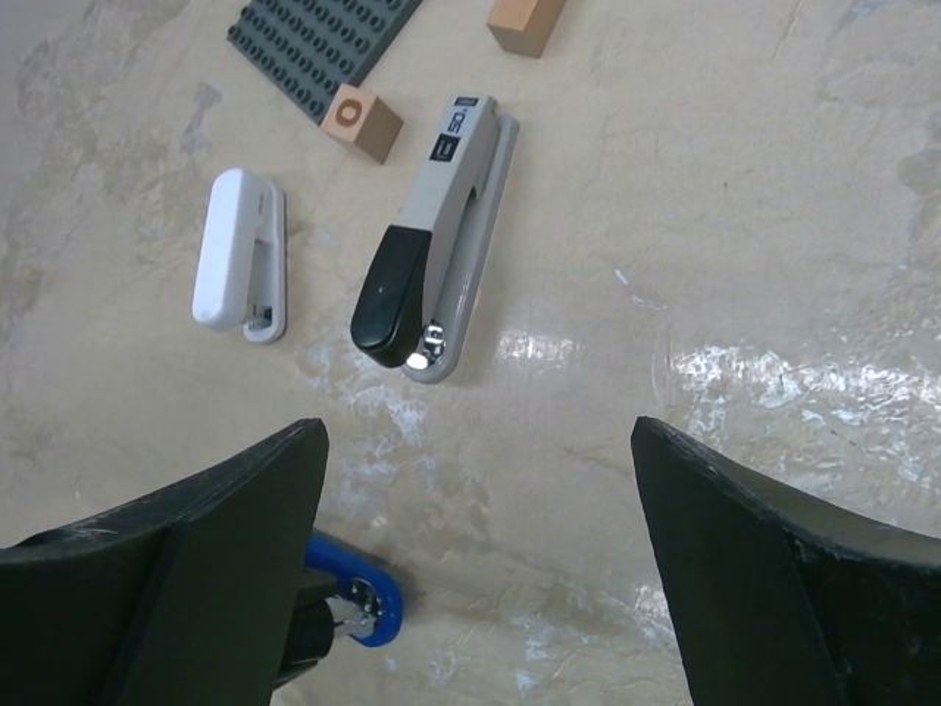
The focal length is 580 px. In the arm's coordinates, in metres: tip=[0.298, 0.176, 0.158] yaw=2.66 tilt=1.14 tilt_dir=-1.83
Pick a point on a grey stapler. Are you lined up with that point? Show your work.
Grey stapler: at (419, 287)
Spot straight below the gripper: (612, 455)
Offset right in the image: about -0.073 m
Offset up in the image: about 0.078 m
Image right, in the arm's axes = (cos(yaw), sin(yaw)) = (cos(2.66), sin(2.66)) = (-0.886, 0.463)
Image up, in the arm's axes = (-sin(yaw), cos(yaw)) = (-0.463, -0.886)
Move = offset right * image right + offset up * image up = -0.073 * (-0.886, 0.463) + 0.078 * (-0.463, -0.886) = (0.029, -0.103) m
Goal = tip + move = (0.298, 0.176) + (0.029, -0.103) = (0.327, 0.073) m
Distance to move = sqrt(0.029^2 + (-0.103)^2) = 0.107 m
Lined up (within 0.02 m)? 0.107 >= 0.02, so no
